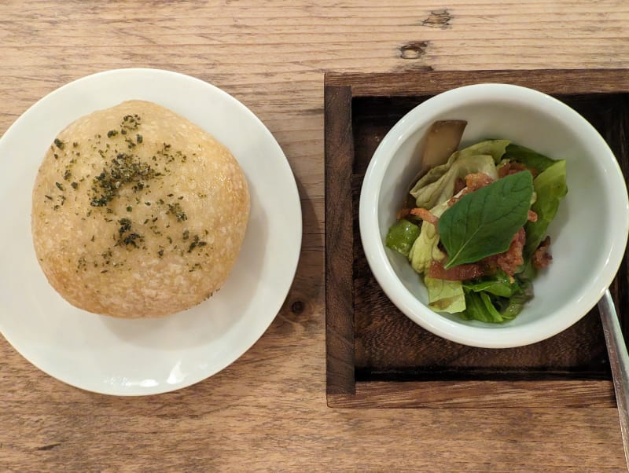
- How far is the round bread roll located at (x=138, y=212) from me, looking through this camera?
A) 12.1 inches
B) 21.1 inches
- A)
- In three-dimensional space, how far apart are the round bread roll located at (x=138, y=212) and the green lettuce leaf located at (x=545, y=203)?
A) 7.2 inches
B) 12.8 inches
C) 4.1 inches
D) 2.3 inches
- A)
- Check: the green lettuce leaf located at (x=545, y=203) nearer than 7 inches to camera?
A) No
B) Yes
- A)
